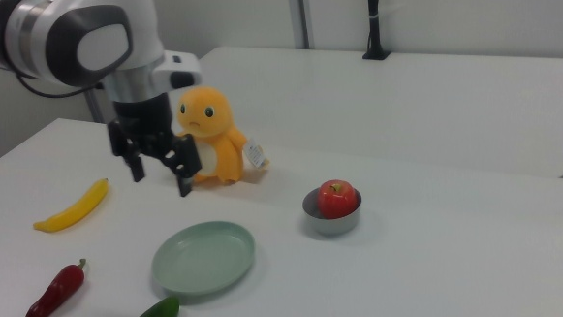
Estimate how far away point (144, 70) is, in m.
0.752
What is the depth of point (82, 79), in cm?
67.1
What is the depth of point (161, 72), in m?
0.764
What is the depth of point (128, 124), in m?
0.801
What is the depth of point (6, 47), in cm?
67.3
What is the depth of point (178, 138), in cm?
82.3
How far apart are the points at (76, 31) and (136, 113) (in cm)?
16.6
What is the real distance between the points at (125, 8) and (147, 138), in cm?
20.2
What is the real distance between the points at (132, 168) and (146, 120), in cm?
13.0
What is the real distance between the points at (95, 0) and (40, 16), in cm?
6.3
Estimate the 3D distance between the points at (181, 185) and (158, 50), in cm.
20.3
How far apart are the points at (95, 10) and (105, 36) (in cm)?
3.1
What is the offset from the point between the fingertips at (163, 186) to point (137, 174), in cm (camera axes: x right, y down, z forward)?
-4.2, -1.9, 0.7
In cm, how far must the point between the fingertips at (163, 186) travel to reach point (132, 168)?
5.4
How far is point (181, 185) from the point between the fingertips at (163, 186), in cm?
5.5
